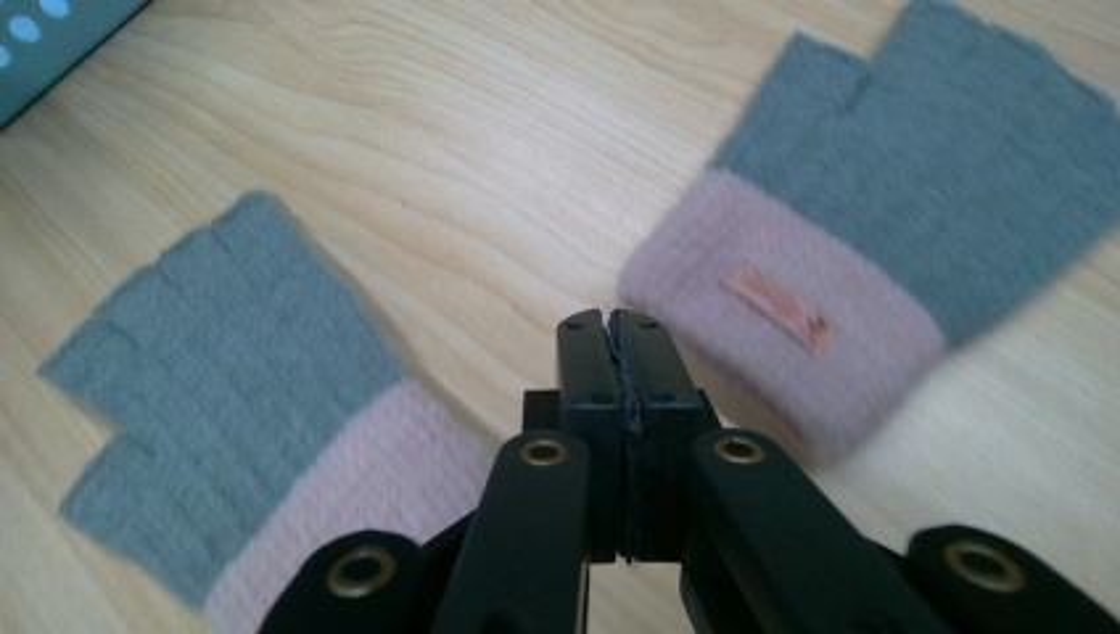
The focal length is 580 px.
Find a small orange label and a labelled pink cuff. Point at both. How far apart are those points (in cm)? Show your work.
Small orange label: pixel (751, 283), depth ~ 16.6 cm
Labelled pink cuff: pixel (814, 336), depth ~ 15.5 cm
Gap across the image ~ 2.0 cm
Depth gap = 16.6 - 15.5 = 1.1 cm
Total distance = sqrt(gap across the image**2 + depth gap**2) = sqrt(2.0**2 + 1.1**2) = 2.3 cm
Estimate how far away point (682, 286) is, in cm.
17.2
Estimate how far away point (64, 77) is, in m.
0.249
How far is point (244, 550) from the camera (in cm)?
16.4
